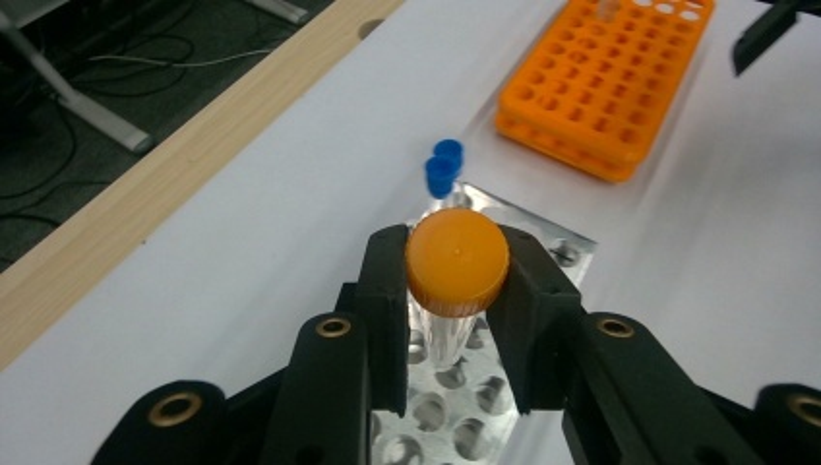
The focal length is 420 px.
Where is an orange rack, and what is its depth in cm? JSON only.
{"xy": [589, 92], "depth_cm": 34.9}
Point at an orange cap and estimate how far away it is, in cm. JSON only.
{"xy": [457, 256], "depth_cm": 9.1}
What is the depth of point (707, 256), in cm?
32.5
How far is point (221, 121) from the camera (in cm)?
43.8
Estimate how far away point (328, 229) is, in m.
0.345
